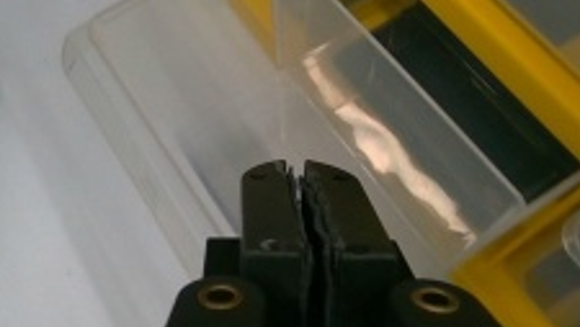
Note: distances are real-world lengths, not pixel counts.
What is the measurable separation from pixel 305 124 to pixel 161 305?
106mm

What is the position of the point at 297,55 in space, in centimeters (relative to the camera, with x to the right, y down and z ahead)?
(0.3, -4.4, 22.7)

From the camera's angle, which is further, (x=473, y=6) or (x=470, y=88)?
(x=470, y=88)

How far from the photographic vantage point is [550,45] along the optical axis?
139 millimetres

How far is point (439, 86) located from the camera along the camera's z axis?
27.7 centimetres

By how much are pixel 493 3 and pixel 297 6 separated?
7.0 centimetres

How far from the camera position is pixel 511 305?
21.2 cm

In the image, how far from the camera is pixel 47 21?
29.3 centimetres

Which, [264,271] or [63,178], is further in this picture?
[63,178]

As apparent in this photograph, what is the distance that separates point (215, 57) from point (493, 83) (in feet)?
0.442

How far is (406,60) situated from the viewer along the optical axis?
0.931ft

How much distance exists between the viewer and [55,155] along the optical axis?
0.261 meters

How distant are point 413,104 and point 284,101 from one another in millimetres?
115

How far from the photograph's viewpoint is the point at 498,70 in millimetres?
148

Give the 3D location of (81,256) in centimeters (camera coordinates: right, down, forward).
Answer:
(-9.3, 4.1, 24.1)

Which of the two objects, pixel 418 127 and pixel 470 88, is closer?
pixel 418 127

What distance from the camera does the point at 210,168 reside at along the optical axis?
25.8 centimetres
